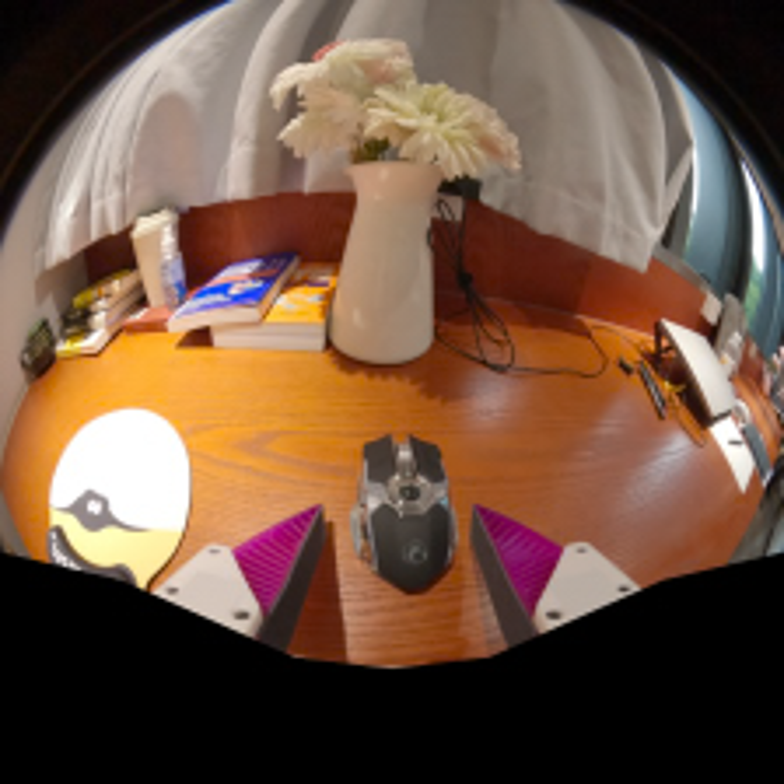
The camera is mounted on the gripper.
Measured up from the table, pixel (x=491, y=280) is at 4.0 cm.
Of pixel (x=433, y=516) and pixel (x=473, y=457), pixel (x=473, y=457) is lower.
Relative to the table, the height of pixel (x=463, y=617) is 0.0 cm.
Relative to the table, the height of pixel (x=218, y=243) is 9.2 cm.
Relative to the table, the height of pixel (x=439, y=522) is 3.3 cm.
